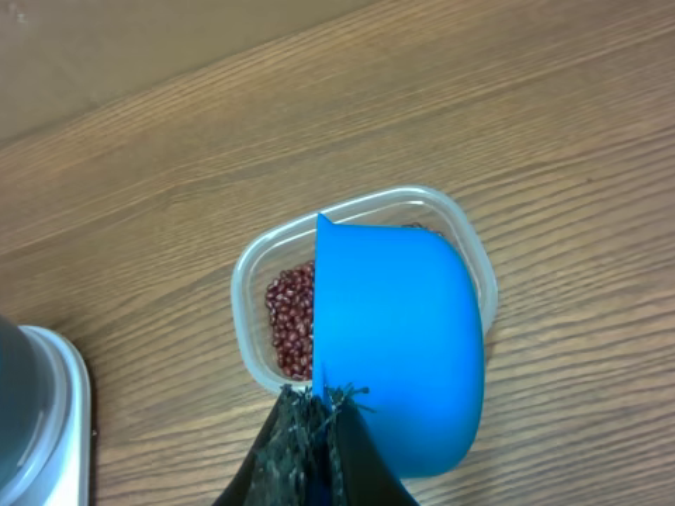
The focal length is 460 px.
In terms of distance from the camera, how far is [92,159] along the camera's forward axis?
47.4cm

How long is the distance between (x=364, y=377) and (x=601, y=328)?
0.897ft

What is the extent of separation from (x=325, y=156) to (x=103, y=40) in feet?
0.850

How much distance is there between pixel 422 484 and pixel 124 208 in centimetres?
35.4

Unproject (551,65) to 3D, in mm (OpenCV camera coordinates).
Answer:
(190, -167, 405)

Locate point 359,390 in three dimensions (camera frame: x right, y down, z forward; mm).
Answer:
(5, 29, 95)

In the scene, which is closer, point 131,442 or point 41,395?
point 41,395

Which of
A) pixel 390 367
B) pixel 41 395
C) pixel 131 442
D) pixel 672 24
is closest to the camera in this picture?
pixel 390 367

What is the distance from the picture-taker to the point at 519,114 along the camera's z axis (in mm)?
391

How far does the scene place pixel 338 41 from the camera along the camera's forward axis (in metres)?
0.472

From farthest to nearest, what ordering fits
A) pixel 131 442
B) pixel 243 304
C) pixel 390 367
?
1. pixel 131 442
2. pixel 243 304
3. pixel 390 367

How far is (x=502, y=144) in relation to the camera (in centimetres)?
38.2

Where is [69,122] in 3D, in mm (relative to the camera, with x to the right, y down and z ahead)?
(-303, -147, 505)

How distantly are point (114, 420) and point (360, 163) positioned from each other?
290 millimetres

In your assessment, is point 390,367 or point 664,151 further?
point 664,151

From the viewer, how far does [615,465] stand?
0.900ft

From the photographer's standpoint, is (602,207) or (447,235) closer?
(447,235)

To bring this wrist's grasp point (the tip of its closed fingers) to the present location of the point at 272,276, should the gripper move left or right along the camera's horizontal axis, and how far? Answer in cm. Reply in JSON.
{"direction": "left", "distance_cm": 4.4}

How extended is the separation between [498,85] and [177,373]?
0.367m

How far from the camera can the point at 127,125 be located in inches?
19.08

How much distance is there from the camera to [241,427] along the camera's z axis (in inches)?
12.91

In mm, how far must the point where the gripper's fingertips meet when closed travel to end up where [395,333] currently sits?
23

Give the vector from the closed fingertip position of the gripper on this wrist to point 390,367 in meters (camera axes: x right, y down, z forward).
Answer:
(0.013, -0.010, 0.002)

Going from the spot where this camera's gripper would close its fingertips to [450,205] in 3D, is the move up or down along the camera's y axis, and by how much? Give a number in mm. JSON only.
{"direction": "up", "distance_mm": 64}

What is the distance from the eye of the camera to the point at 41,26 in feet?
1.384

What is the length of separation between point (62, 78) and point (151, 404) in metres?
0.357

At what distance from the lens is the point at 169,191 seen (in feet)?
1.424
